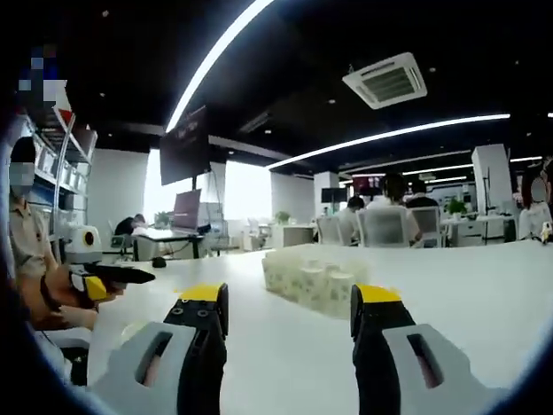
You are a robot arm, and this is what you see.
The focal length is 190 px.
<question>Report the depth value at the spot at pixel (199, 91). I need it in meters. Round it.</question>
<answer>2.49 m.</answer>
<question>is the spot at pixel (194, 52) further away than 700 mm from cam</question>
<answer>Yes.</answer>
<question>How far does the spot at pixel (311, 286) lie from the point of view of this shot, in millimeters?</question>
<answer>350 mm.</answer>
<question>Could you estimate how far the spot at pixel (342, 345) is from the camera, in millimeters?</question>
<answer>212 mm.</answer>
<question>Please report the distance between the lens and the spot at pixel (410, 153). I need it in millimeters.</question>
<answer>4297 mm.</answer>
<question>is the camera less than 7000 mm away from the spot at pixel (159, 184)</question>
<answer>Yes.</answer>
